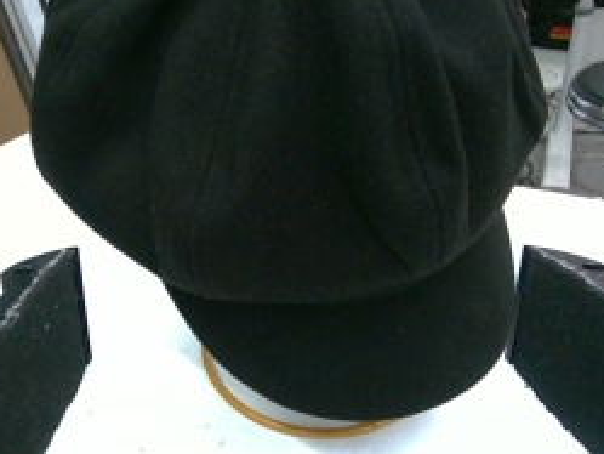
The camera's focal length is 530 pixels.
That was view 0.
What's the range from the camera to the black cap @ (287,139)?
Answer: 13.9 centimeters
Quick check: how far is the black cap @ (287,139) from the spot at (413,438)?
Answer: 19.7 centimeters
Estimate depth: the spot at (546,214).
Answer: 43.0 centimeters
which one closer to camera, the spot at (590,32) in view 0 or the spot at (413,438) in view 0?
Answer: The spot at (413,438) in view 0
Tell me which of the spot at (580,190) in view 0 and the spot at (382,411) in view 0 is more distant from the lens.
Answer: The spot at (580,190) in view 0
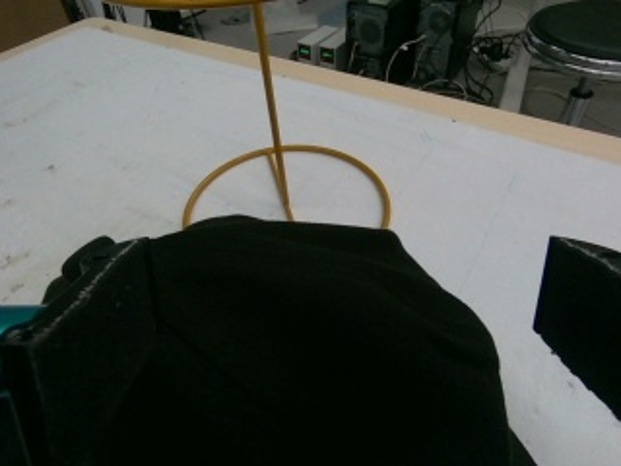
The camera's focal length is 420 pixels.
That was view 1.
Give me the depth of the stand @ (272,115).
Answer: 26.8 centimeters
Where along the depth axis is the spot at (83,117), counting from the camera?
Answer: 45.1 centimeters
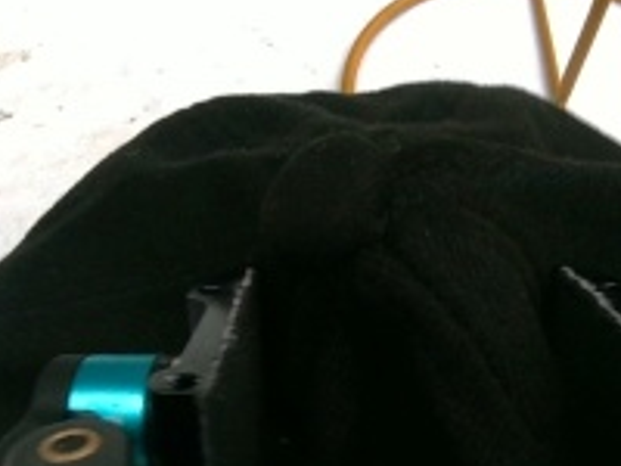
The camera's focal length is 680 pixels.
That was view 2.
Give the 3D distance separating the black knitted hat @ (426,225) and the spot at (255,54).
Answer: 17.3 centimeters
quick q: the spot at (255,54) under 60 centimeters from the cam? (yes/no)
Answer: Yes
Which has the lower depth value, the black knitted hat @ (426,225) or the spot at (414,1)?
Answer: The black knitted hat @ (426,225)
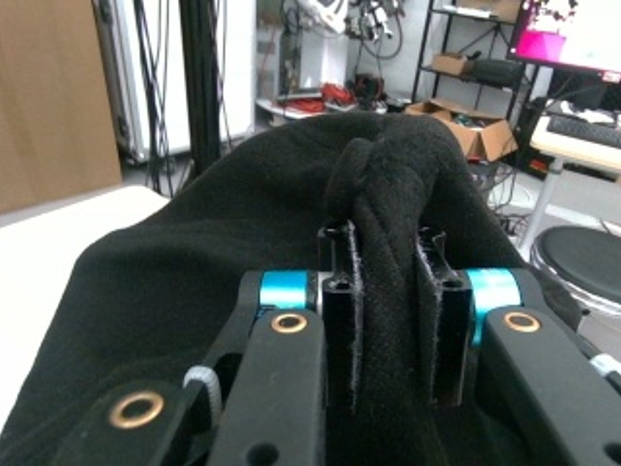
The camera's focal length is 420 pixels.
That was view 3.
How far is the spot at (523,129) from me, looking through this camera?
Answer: 258.1 centimeters
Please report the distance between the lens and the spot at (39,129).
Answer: 173.6 centimeters
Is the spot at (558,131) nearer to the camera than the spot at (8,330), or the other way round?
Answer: The spot at (8,330)
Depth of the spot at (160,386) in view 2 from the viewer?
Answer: 7.3 centimeters
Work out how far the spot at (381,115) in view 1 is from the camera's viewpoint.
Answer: 41.5 centimeters
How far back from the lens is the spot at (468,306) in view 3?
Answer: 7.9 centimeters
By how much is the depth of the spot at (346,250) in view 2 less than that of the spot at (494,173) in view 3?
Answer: 165.3 centimeters
